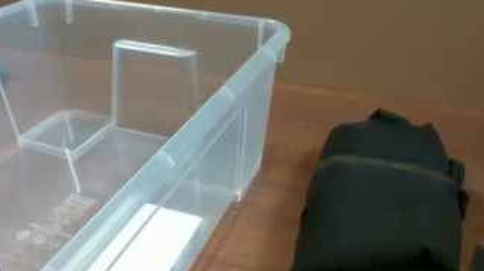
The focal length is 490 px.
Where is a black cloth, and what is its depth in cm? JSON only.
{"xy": [381, 219], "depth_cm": 31.9}
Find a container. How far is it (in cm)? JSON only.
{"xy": [78, 157], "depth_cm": 47.0}
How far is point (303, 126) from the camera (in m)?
0.539
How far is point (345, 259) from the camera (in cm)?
29.4
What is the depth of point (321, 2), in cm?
56.3
